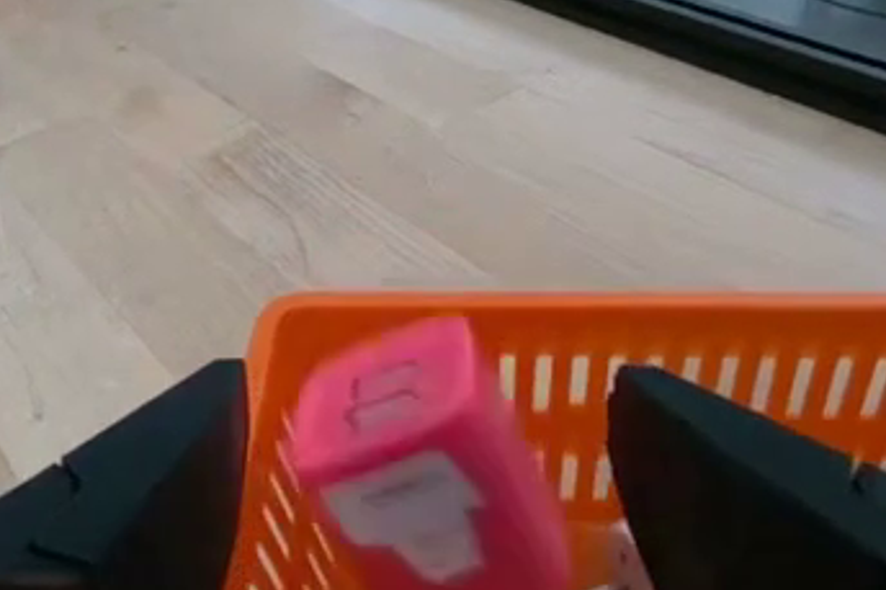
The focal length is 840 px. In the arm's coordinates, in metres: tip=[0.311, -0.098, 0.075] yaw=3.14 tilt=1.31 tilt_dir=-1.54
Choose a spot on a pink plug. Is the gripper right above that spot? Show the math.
Pink plug: at (423, 457)
Spot straight below the gripper: (434, 490)
Gap right in the picture ≈ -0.001 m
Gap up in the picture ≈ 0.003 m
Picture right, in the arm's axes = (cos(yaw), sin(yaw)) = (cos(3.14), sin(3.14)) = (-1.000, 0.002)
Picture up, in the arm's axes = (-sin(yaw), cos(yaw)) = (-0.002, -1.000)
Move = gap right · picture right + gap up · picture up = -0.001 · (-1.000, 0.002) + 0.003 · (-0.002, -1.000) = (0.001, -0.003) m
Target = tip + move = (0.311, -0.098) + (0.001, -0.003) = (0.312, -0.101) m
Distance to move = √(0.001² + (-0.003)²) = 0.003 m
Lined up (within 0.02 m)? 0.003 < 0.02, so yes
